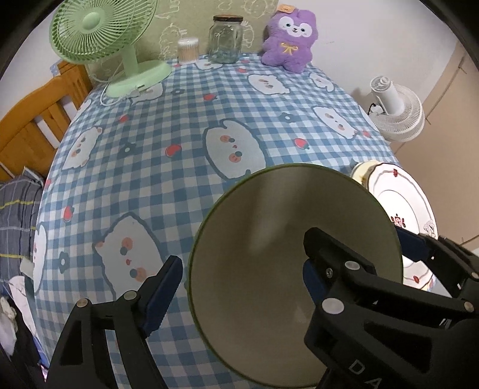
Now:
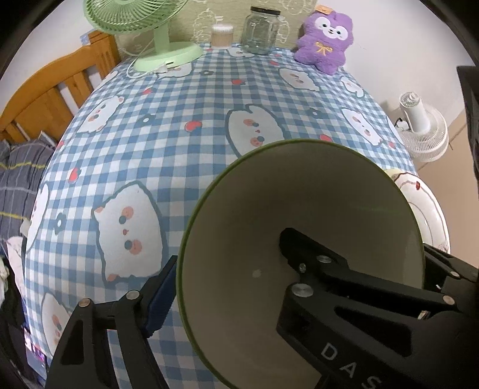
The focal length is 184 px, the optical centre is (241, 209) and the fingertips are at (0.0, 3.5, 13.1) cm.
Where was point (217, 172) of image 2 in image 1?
[203, 194]
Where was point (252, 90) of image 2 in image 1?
[224, 104]
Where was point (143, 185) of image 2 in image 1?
[136, 215]
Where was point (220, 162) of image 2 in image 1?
[204, 184]
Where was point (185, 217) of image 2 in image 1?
[181, 241]
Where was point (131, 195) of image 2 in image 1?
[127, 227]
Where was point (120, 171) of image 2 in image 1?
[112, 204]
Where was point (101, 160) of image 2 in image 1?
[91, 195]
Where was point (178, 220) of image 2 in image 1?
[175, 244]
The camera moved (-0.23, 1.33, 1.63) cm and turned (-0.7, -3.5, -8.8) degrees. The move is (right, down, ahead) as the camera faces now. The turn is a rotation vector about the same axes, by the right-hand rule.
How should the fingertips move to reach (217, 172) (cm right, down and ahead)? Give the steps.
Match in image 1: (203, 194)
Lens distortion: small
Corrected for the turn = (203, 194) rotated by (0.7, 3.5, 8.8) degrees = (217, 187)
Parallax in y = 187 - 172 = 15 px
Pixels from centre = 187 - 209 = -22 px
Depth = (focal length * move down - pixels from centre * move ahead) / parallax = (184 * 1.33 - (-22) * 1.63) / 15 = (244.72 - (-35.86)) / 15 = 280.58 / 15 = 18.7 cm
Right of the camera = (x - centre x) * depth / focal length = (217 - 241) * 18.7 / 184 = -2.4 cm
Down from the camera = (y - centre y) * depth / focal length = (172 - 209) * 18.7 / 184 = -3.8 cm
From the fingertips = (right, down, depth) - fingertips = (-2.4, -3.8, 18.7) - (0.0, 3.5, 13.1) = (-2.4, -7.3, 5.6) cm
Is that point where the fingertips would close? no
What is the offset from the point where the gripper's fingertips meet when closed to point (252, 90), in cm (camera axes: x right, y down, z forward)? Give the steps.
Match in image 1: (224, 104)
Lens distortion: too large to triangulate
Depth: about 26.2 cm
Right of the camera: about 1.8 cm
Down from the camera: about -19.8 cm
From the fingertips = (right, down, depth) - fingertips = (1.8, -19.8, 26.2) - (0.0, 3.5, 13.1) = (1.8, -23.3, 13.1) cm
Is that point where the fingertips would close? no
